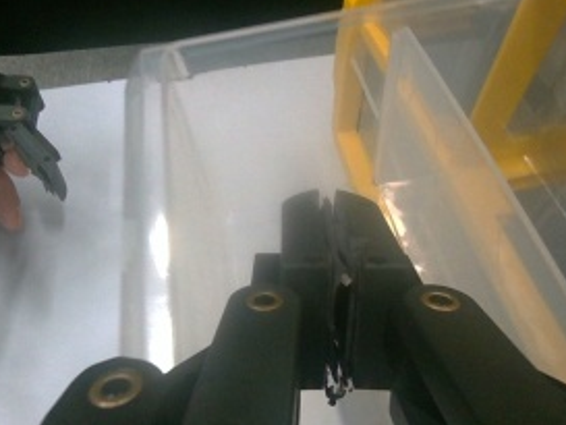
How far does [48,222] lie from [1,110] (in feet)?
0.364

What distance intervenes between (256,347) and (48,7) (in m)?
1.246

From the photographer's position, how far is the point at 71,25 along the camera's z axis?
110.1 cm

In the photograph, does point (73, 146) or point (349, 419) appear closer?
point (349, 419)

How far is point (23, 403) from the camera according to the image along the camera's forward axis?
252 mm

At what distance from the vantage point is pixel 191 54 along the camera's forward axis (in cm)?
12.5

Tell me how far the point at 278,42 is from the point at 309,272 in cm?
8.3

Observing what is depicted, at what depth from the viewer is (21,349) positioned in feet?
0.884

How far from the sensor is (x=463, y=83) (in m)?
0.155

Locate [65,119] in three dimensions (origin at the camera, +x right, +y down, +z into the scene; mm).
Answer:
(-185, -79, 381)

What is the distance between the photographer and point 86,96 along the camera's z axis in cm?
39.6

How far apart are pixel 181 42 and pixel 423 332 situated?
0.100 metres

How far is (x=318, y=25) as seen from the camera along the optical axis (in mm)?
129

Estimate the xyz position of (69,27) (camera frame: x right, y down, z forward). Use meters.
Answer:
(-0.529, -0.457, 1.104)

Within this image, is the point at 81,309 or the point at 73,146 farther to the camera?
the point at 73,146

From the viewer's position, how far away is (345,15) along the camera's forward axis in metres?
0.126

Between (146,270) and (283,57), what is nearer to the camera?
(146,270)

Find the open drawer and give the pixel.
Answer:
(237,117)
